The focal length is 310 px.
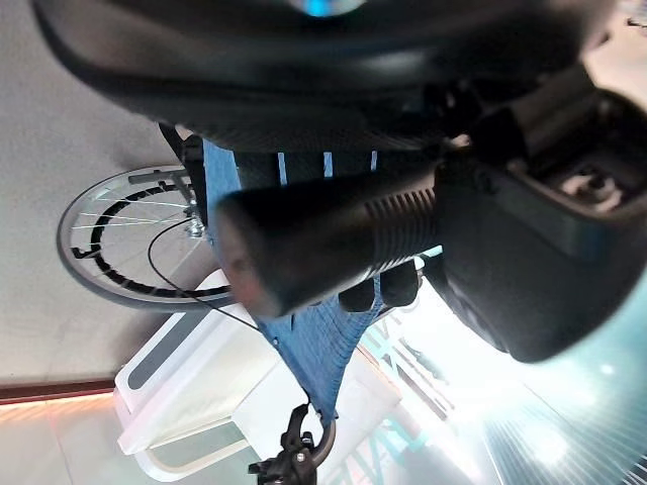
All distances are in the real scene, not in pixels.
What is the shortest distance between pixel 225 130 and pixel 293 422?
50.9 cm

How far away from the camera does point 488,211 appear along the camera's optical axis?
67 mm

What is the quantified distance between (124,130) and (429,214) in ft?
2.893

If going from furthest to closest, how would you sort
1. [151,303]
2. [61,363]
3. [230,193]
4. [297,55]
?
[61,363] > [151,303] > [230,193] > [297,55]

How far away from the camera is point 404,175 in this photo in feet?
0.262

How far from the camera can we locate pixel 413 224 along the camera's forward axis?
3.17 inches

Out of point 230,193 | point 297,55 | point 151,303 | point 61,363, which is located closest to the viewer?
point 297,55

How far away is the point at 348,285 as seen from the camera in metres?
0.078

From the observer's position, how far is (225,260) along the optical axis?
0.073 meters

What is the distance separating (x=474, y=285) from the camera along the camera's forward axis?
0.258ft

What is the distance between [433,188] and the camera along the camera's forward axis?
0.258 ft

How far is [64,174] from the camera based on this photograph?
69.9 cm

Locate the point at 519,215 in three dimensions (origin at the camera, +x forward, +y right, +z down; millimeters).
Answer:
(63, 37, -8)

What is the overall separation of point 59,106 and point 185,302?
0.482 metres

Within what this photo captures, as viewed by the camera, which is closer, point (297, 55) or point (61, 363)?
point (297, 55)

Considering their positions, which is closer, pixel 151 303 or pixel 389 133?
pixel 389 133

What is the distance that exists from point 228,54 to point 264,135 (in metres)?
0.017

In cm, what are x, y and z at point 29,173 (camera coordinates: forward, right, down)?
(65.5, -66.5, -17.5)

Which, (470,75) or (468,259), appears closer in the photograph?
(470,75)

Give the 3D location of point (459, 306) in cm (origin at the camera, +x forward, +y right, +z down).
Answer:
(9.0, 3.6, 1.5)

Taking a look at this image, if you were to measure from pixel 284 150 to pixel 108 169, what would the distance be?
897 millimetres

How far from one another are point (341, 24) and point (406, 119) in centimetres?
2.1

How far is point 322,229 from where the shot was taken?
7.3cm
